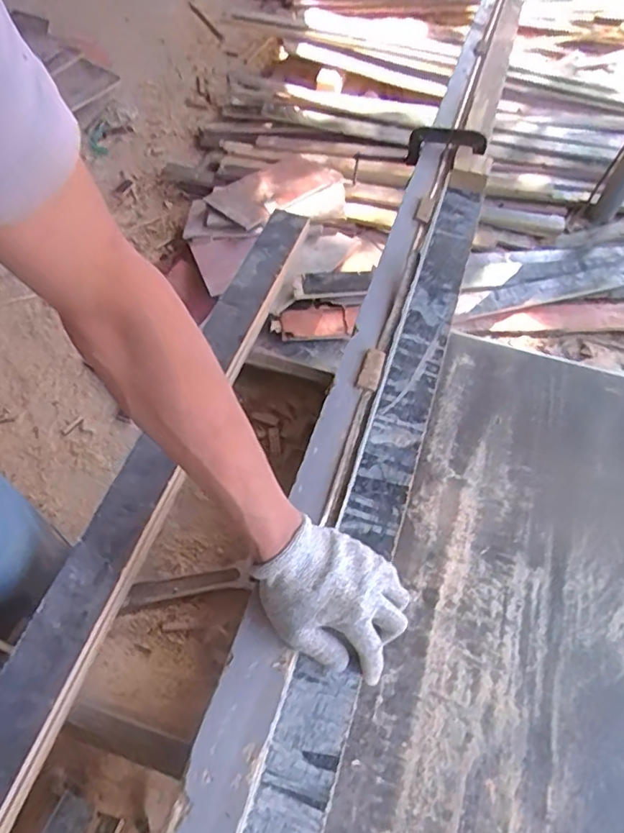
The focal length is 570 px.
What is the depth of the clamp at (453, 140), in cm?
103.3
